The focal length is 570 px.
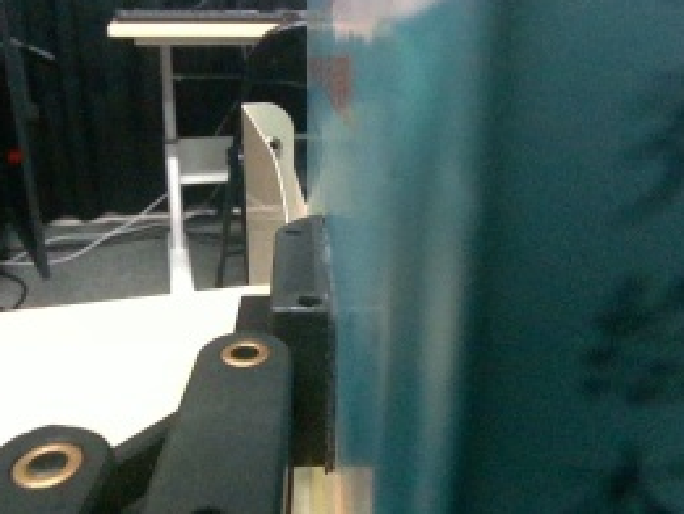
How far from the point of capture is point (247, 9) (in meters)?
1.666

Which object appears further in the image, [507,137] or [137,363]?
[137,363]

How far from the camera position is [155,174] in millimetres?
2025

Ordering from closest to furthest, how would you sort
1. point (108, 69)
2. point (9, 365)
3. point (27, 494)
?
1. point (27, 494)
2. point (9, 365)
3. point (108, 69)

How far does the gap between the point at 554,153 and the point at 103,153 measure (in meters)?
2.115

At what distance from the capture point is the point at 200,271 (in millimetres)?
1763

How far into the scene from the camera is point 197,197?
207.8 centimetres

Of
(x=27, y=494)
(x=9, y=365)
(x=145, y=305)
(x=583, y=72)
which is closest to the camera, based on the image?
(x=583, y=72)

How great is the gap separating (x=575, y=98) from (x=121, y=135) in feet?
6.884

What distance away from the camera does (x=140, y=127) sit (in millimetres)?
1943

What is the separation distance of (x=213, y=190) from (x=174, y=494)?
2089mm

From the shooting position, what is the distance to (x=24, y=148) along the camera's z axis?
4.307 ft

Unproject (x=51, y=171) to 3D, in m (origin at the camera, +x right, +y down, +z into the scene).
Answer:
(-1.010, -0.296, 1.895)

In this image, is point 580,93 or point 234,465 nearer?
point 580,93

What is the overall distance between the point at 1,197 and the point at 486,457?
1.930 meters

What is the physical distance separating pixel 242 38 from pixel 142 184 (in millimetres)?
912

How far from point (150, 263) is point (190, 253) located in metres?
0.152

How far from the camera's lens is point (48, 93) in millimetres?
1784

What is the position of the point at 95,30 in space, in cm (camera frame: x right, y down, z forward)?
(-79.8, -73.5, 176.8)

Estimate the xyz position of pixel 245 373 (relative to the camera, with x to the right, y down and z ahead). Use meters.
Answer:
(-0.013, 0.016, 0.076)

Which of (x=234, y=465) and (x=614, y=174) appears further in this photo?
(x=234, y=465)

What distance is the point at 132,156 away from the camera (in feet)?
6.482

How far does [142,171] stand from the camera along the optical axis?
2.008 m
